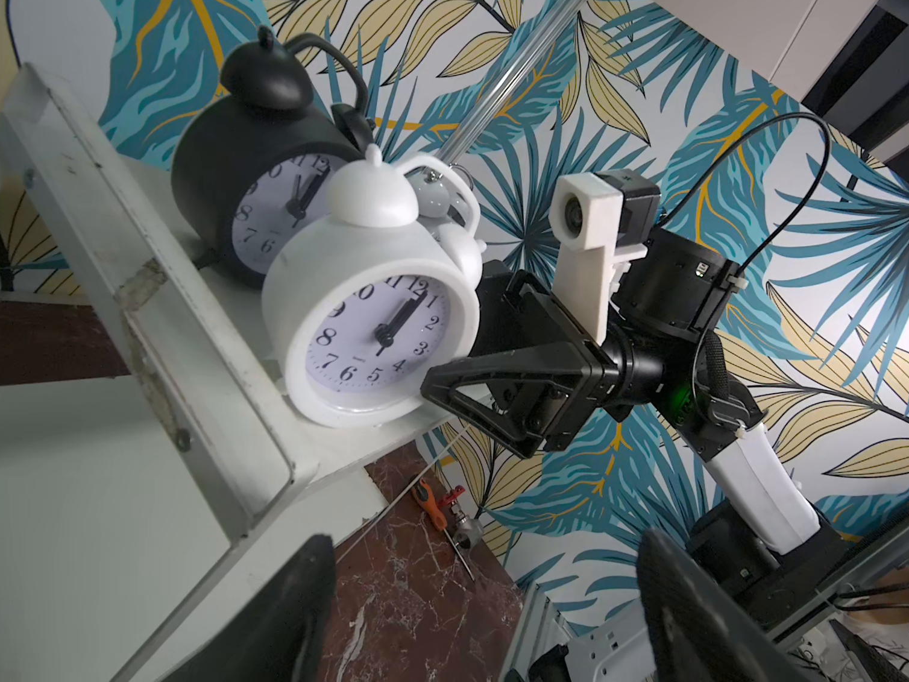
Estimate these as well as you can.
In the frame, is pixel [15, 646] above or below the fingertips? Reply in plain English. In the frame, pixel [15, 646] is below the fingertips.
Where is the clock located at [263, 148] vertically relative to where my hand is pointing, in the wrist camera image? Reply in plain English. Approximately 0.071 m up.
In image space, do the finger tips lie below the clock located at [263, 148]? Yes.
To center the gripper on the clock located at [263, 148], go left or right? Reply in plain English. left
